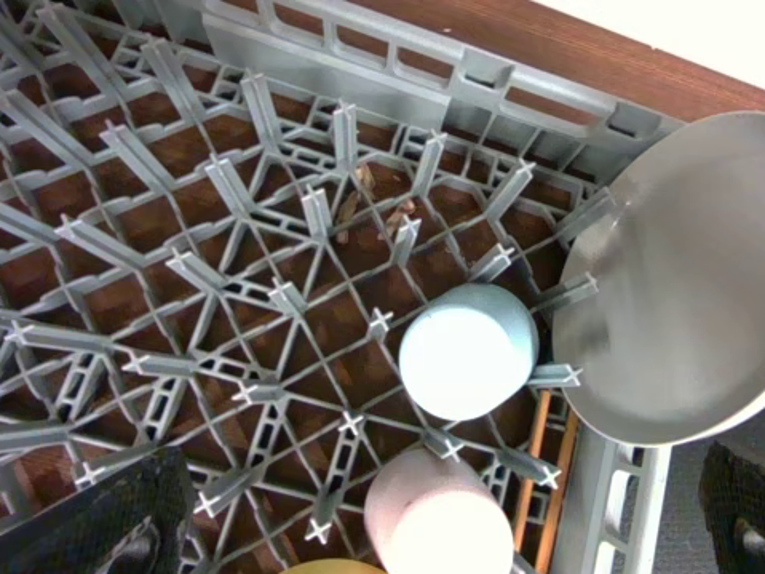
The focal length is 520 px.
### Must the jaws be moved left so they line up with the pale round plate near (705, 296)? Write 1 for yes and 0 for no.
0

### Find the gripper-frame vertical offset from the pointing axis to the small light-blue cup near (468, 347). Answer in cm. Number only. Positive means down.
6.5

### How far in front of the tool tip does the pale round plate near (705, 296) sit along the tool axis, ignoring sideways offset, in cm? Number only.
17.1

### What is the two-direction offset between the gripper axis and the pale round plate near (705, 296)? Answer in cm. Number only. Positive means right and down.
(13.4, 5.1)

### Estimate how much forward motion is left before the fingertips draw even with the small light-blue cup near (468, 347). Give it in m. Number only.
0.145

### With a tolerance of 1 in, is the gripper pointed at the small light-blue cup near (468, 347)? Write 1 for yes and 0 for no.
0

